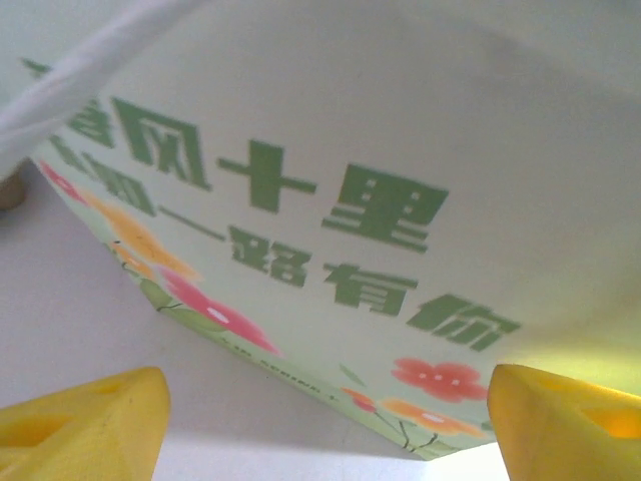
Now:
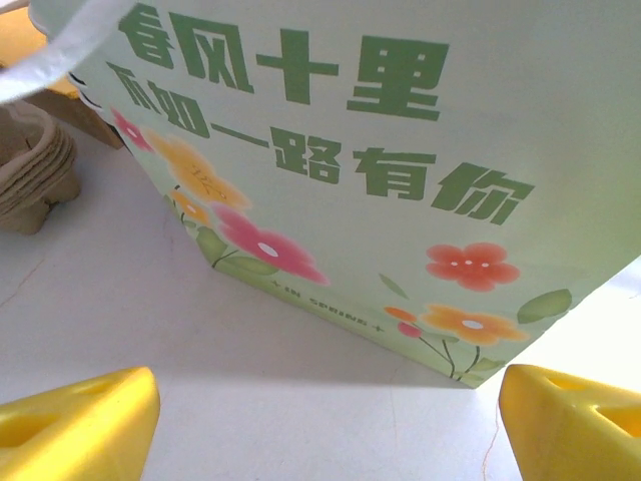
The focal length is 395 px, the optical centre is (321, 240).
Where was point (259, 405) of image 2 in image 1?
[197, 465]
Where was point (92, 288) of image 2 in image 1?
[23, 314]
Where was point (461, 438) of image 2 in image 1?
out of view
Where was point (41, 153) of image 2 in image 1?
out of view
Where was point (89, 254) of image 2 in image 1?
[24, 274]
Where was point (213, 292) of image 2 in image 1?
[160, 330]
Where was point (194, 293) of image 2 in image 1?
[139, 330]
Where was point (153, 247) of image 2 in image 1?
[99, 273]
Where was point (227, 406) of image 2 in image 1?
[161, 464]
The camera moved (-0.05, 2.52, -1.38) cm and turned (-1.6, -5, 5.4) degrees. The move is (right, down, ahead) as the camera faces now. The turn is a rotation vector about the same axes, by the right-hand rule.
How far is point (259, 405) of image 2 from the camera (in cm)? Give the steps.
In image 1: (197, 465)
Lens distortion: small
Corrected for the turn = (197, 465) rotated by (1.6, 5, -5.4) degrees = (256, 455)
Shift in y = 455 - 405 = 50 px
Pixels from centre = 455 - 240 = 215 px
Depth = (focal length * move down - pixels from centre * move ahead) / shift = (395 * 2.52 - 215 * (-1.38)) / 50 = (995.4 - (-296.7)) / 50 = 1292.1 / 50 = 25.8 cm
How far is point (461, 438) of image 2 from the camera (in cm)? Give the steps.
In image 1: out of view, so can't triangulate
Estimated depth ~ 23.3 cm
